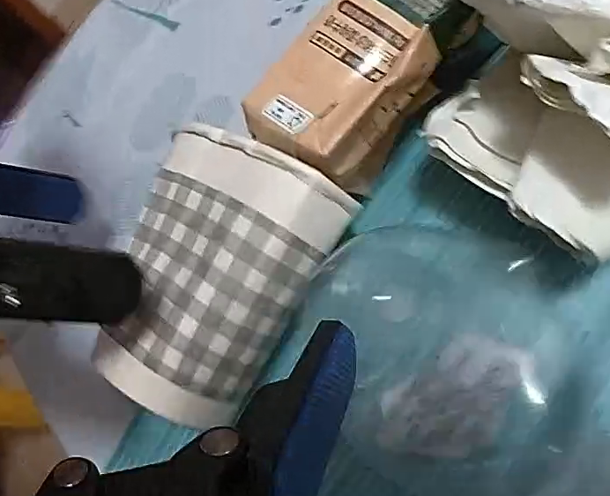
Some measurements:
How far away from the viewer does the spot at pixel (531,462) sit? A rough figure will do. From the lens, the spot at pixel (531,462) is about 6 inches away.
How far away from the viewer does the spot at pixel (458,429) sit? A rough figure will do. From the lens, the spot at pixel (458,429) is about 6 inches away.
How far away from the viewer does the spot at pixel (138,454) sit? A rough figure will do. From the lens, the spot at pixel (138,454) is about 9 inches away.
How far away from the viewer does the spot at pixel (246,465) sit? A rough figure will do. From the lens, the spot at pixel (246,465) is about 3 inches away.
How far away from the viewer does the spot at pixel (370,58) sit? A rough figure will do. From the lens, the spot at pixel (370,58) is about 7 inches away.
